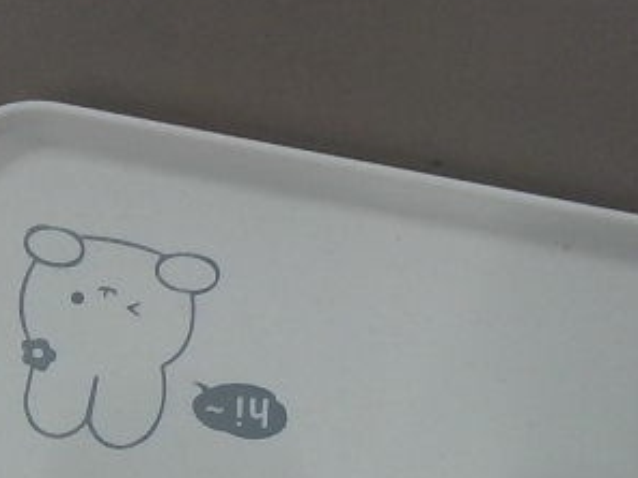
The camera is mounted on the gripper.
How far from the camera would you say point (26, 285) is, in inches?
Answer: 10.8 inches
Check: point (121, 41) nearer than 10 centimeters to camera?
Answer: no
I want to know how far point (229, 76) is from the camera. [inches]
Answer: 10.9 inches
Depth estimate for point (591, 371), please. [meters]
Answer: 0.271 meters
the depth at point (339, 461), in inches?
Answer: 10.7 inches
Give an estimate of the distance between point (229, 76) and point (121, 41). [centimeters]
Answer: 3.1 centimeters
